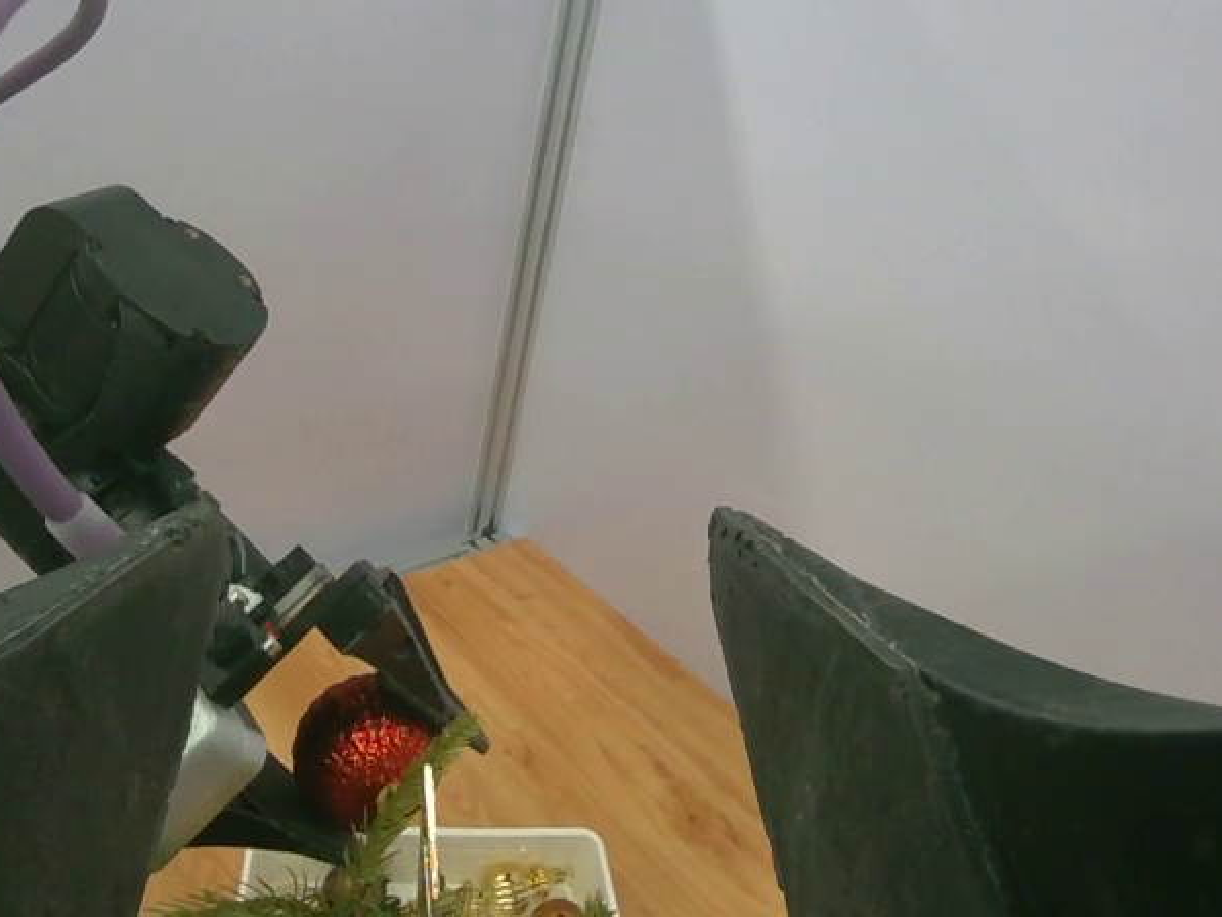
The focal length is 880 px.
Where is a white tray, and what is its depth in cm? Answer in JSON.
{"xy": [471, 846], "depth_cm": 68.2}
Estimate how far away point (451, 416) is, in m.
1.092
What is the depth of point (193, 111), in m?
0.739
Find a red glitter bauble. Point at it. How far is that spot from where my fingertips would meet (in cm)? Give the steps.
Where the fingertips would meet: pixel (467, 527), depth ≈ 14.9 cm
Red glitter bauble: pixel (363, 737), depth ≈ 31.2 cm
Forward = object depth - fingertip depth = 31.2 - 14.9 = 16.3 cm
Right of the fingertips ≈ -4.4 cm
Down from the fingertips ≈ 9.5 cm
Distance = sqrt(forward^2 + right^2 + down^2) = sqrt(16.3^2 + (-4.4)^2 + 9.5^2) = 19.4 cm
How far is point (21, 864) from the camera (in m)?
0.086
